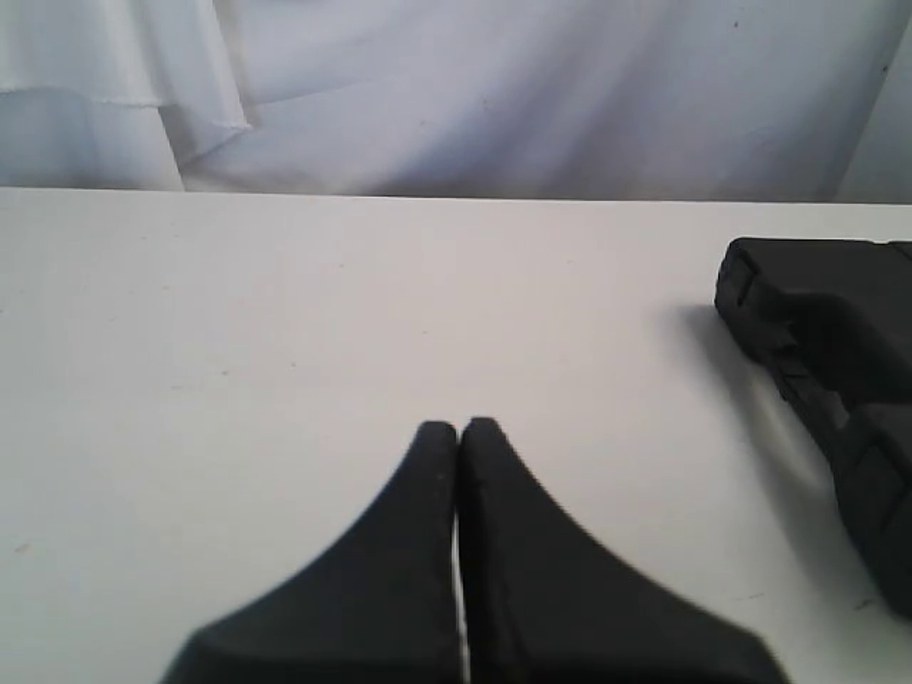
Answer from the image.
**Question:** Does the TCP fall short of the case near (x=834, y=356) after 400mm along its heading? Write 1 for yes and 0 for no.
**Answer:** 0

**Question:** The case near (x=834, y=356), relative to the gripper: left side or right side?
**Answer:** Right.

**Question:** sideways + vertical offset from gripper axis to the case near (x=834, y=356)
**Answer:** 219mm right, 98mm down.

